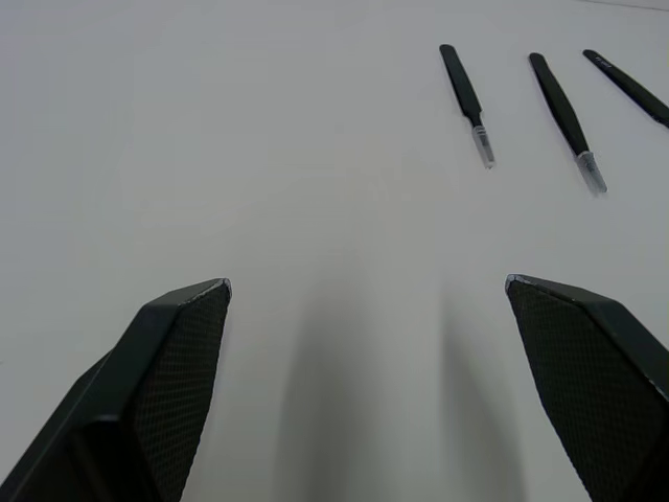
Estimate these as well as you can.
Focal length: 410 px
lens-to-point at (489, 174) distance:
18.4 cm
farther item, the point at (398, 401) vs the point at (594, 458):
the point at (398, 401)
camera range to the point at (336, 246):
15.4 cm
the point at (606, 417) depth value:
6.5 cm
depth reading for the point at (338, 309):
13.8 cm
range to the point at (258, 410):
11.6 cm
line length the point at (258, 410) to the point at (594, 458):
8.1 cm
